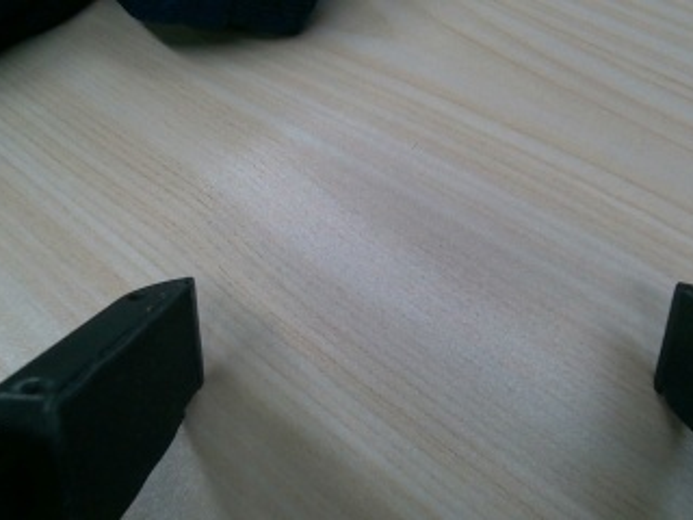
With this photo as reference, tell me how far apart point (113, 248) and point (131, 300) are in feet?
0.157

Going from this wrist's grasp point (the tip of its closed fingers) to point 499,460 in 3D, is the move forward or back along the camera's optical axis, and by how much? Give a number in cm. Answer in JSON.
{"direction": "back", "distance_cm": 2.1}

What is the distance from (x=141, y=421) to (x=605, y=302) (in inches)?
3.77

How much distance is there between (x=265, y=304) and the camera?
109 millimetres

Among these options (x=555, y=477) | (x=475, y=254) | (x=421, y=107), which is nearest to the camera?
(x=555, y=477)

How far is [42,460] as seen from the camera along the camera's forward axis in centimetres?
5.4

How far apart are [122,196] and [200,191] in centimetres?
2.0

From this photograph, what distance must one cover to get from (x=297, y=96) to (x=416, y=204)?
4.9 centimetres

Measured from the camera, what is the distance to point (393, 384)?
9.9 centimetres

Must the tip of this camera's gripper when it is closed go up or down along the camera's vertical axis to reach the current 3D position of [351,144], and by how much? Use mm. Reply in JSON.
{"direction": "up", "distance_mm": 40}

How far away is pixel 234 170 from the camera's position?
0.126m

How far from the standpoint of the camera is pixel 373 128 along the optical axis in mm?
129

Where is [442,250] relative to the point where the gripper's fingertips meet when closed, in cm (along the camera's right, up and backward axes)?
(0.6, 1.1, 0.0)

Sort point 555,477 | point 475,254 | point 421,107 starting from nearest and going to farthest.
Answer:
1. point 555,477
2. point 475,254
3. point 421,107

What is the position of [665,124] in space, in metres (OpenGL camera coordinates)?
(0.089, 0.038, -0.124)

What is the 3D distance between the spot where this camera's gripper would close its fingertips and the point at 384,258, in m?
0.012

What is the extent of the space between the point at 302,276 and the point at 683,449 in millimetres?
88

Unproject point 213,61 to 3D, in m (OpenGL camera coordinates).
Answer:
(-0.040, 0.060, -0.145)

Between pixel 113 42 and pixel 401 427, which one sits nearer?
pixel 401 427

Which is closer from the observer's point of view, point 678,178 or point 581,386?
point 581,386

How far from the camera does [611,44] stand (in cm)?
13.9

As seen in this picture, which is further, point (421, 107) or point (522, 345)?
point (421, 107)

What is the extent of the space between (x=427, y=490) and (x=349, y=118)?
0.312ft

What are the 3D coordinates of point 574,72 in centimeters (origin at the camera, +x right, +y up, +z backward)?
(6.8, 5.6, -13.4)

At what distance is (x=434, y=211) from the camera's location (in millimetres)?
117

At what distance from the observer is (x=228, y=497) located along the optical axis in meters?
0.092

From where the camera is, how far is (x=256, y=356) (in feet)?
0.341
